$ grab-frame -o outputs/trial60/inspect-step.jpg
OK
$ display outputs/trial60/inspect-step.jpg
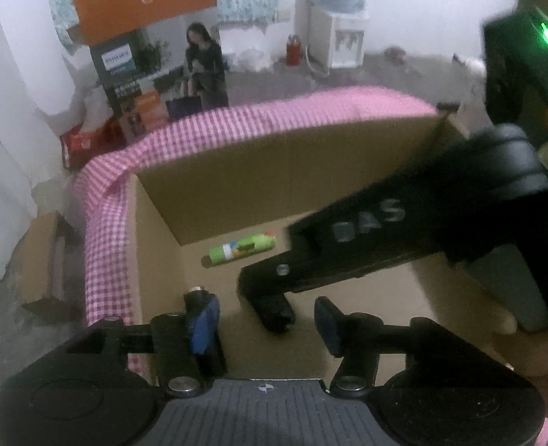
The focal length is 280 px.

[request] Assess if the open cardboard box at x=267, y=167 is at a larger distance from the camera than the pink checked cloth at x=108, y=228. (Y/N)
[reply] N
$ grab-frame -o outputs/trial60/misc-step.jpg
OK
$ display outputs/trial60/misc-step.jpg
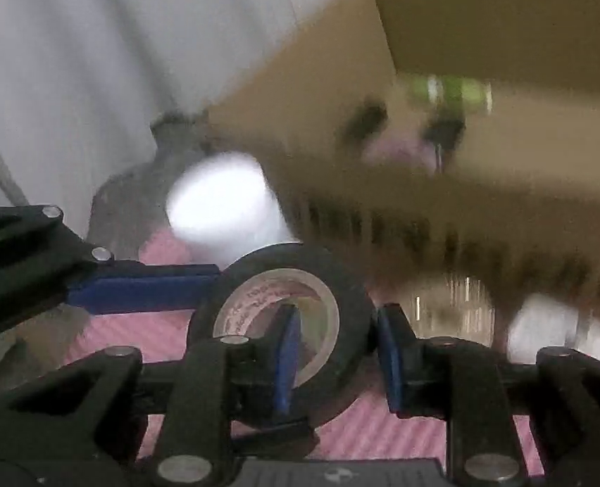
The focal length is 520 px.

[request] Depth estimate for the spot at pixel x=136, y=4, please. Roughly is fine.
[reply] 114 centimetres
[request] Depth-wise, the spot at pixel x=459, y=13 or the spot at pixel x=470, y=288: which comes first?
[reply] The spot at pixel x=470, y=288
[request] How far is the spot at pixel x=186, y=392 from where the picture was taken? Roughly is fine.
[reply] 8 centimetres
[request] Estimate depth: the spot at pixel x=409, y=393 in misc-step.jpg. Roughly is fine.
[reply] 9 centimetres
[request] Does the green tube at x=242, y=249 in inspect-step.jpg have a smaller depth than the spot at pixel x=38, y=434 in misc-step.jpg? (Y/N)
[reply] N
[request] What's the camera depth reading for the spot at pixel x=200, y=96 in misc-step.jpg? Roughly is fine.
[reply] 137 centimetres
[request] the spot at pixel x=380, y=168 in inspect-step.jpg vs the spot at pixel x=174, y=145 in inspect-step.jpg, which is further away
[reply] The spot at pixel x=174, y=145 in inspect-step.jpg
